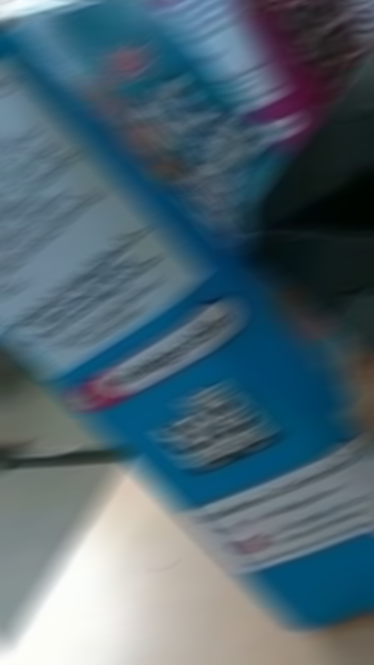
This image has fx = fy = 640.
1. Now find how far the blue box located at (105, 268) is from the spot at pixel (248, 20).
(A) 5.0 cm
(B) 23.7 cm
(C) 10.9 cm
C
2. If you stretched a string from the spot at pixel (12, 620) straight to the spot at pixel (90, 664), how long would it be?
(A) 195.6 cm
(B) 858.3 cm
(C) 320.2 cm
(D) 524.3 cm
A
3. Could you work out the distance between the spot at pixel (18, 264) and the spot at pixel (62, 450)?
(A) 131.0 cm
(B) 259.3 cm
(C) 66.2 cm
B
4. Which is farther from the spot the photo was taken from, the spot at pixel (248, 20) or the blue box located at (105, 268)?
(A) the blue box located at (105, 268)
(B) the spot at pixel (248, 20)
B
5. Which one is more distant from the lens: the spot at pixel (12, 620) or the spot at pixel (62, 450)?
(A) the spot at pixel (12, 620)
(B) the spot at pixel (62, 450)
B
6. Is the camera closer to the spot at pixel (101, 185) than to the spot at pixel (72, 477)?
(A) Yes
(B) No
A
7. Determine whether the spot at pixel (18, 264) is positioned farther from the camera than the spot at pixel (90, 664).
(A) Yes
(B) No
B
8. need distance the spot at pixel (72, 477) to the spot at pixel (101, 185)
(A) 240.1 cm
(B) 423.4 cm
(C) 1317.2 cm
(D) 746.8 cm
A
